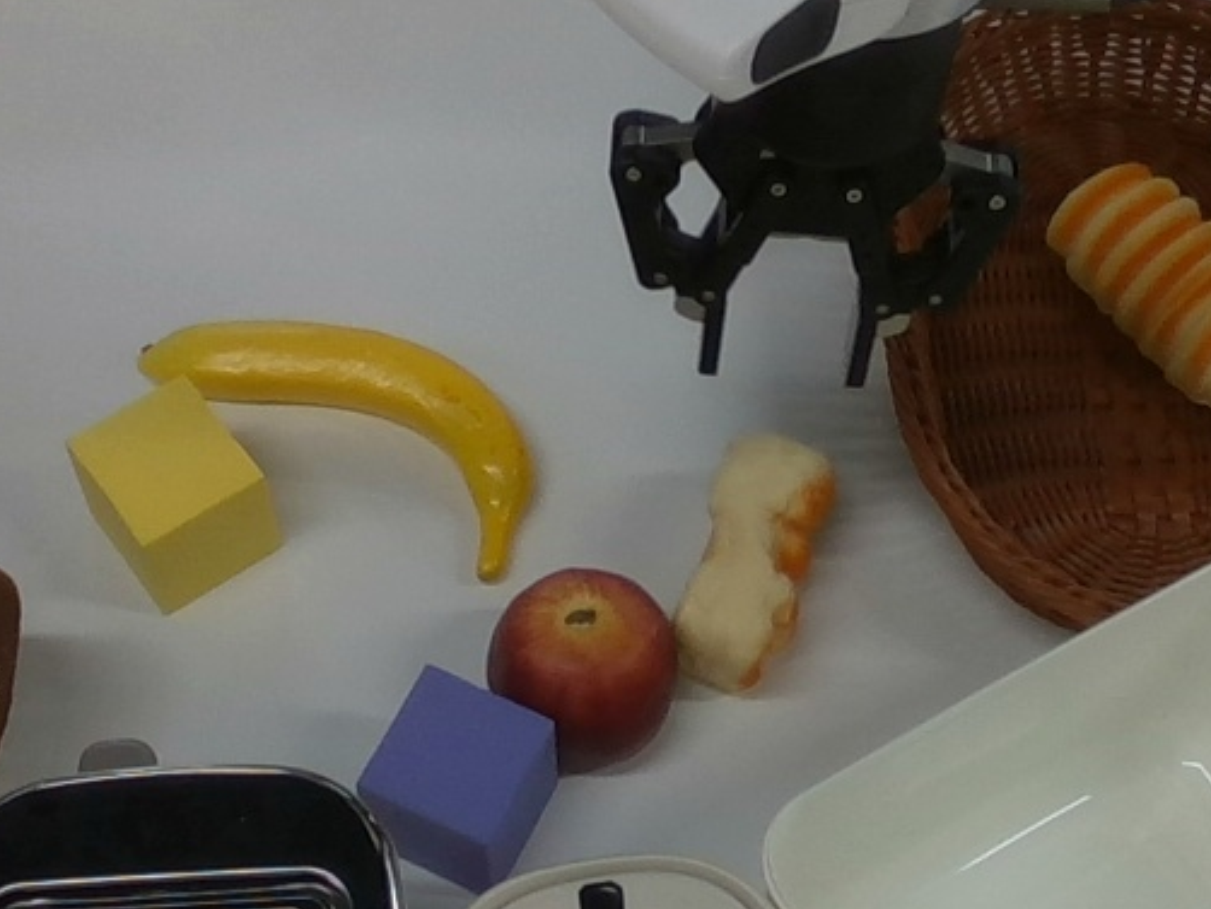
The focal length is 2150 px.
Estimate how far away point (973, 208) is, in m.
0.730
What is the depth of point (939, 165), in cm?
71.7
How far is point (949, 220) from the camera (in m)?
0.752
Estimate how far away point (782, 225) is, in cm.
74.1
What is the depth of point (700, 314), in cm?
78.5
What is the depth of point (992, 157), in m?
0.730
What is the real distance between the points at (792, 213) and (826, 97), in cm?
7.4
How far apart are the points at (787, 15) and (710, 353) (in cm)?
20.2
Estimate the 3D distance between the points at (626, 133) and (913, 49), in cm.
11.4
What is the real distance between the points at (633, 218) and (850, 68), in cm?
11.1
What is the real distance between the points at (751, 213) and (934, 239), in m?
0.077
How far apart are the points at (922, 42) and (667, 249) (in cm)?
13.0
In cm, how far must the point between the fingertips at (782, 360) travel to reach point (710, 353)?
3.2
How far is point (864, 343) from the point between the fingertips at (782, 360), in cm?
3.7
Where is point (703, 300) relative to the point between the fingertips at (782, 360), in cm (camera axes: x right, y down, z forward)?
-3.1, -1.5, -3.8
